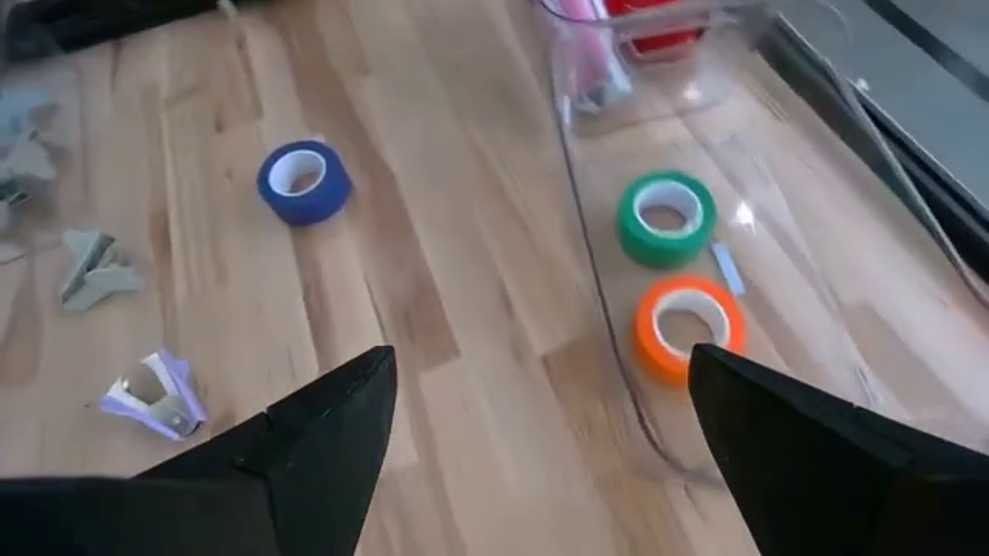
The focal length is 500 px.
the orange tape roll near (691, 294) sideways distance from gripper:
3.9 inches to the right
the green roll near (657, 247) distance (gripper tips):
8.8 inches
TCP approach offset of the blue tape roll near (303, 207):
10.0 inches
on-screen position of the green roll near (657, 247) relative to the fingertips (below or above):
above
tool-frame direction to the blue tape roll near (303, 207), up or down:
down
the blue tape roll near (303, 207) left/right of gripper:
left
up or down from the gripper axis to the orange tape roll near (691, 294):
down
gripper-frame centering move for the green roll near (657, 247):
3.3 inches to the right and 1.5 inches down
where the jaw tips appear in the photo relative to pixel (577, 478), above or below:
above
